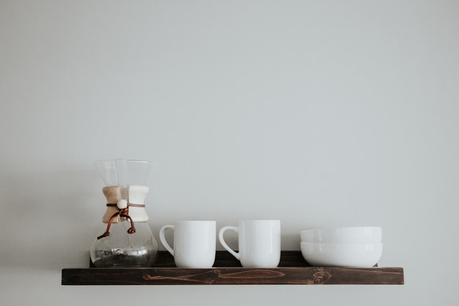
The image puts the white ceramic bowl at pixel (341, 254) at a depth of 1.2 m.
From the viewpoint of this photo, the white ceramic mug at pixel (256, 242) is 1.2 m away.
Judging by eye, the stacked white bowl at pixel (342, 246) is 1.2 m from the camera.
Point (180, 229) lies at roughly 1.2 m from the camera.
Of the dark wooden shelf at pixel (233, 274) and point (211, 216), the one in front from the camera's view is the dark wooden shelf at pixel (233, 274).
